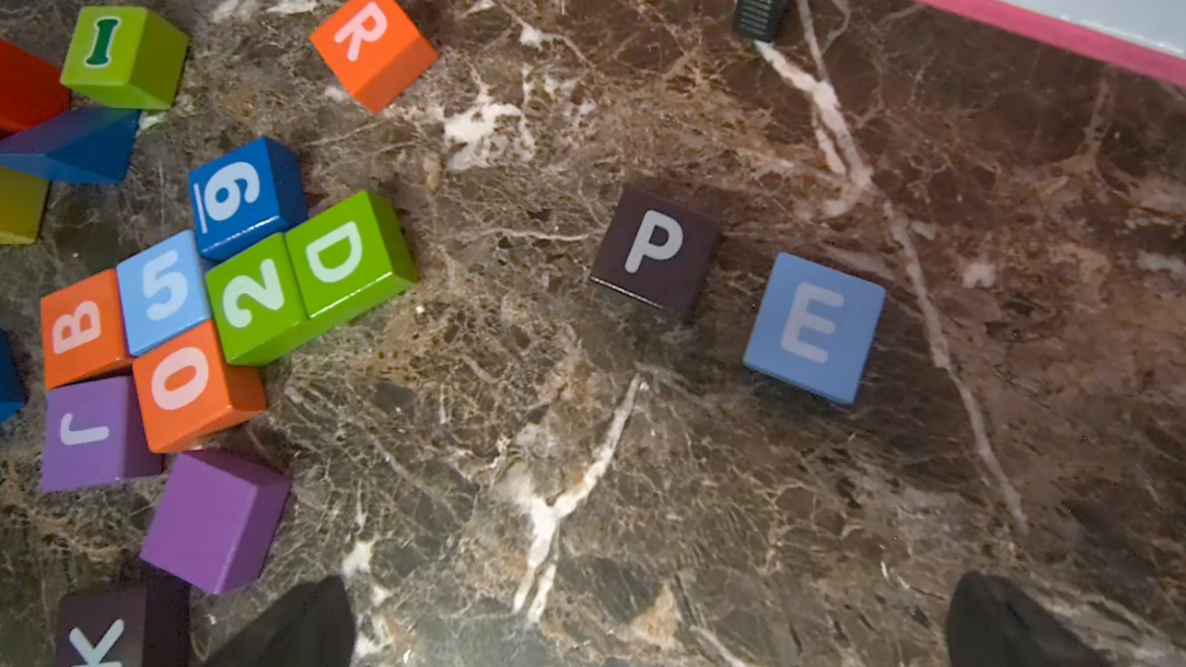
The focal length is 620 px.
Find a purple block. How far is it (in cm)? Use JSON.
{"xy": [98, 452], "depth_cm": 19.1}
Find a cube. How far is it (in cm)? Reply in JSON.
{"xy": [128, 50], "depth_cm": 21.7}
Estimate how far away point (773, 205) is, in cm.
18.8
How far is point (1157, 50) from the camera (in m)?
0.154
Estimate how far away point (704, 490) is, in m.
0.175
